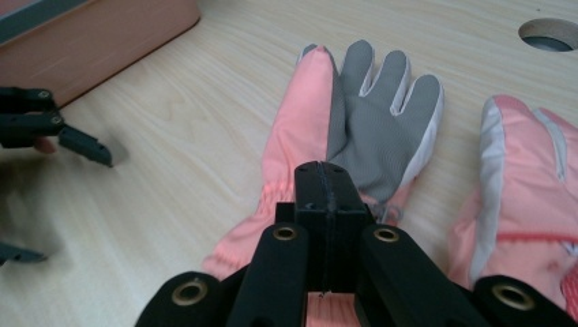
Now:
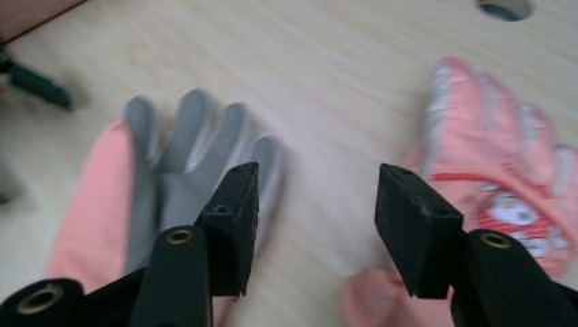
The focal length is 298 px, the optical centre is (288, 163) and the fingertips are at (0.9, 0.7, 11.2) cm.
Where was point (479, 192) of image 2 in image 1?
[565, 257]
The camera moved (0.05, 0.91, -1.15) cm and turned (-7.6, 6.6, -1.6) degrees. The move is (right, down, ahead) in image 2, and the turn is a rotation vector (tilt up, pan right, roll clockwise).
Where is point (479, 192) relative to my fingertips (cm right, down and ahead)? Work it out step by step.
In image 1: (565, 257)
Lens distortion: small
Corrected for the turn = (565, 257) rotated by (7.6, -6.6, 1.6) degrees = (498, 215)
Parallax in y = 215 - 192 = 23 px
Pixels from centre = 215 - 163 = 52 px
Depth = (focal length · move down - pixels from centre · move ahead) / parallax = (298 · 0.91 - 52 · (-1.15)) / 23 = (271.18 - (-59.8)) / 23 = 330.98 / 23 = 14.4 cm
Right of the camera = (x - centre x) · depth / focal length = (479 - 288) · 14.4 / 298 = 9.2 cm
Down from the camera = (y - centre y) · depth / focal length = (192 - 163) · 14.4 / 298 = 1.4 cm
From the fingertips = (right, down, depth) - fingertips = (9.2, 1.4, 14.4) - (0.9, 0.7, 11.2) = (8.3, 0.7, 3.2) cm
If I closed now, would that point be between the fingertips? no
